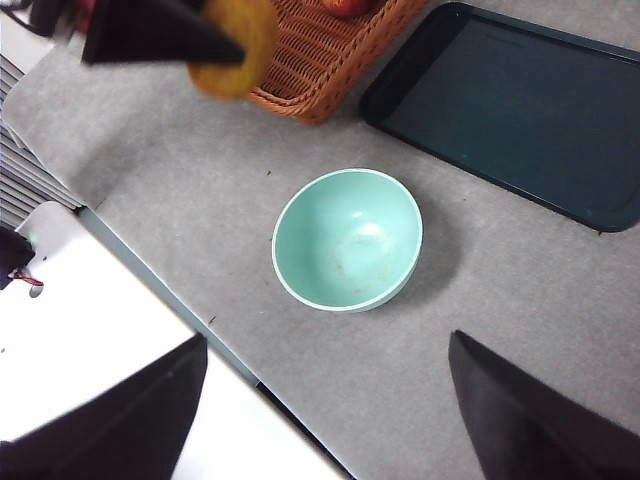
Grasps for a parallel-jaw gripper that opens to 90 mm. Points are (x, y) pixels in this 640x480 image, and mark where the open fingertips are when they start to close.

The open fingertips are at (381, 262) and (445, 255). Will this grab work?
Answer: Yes

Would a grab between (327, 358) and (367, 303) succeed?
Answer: No

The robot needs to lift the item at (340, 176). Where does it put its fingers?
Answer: [[283, 316], [324, 268]]

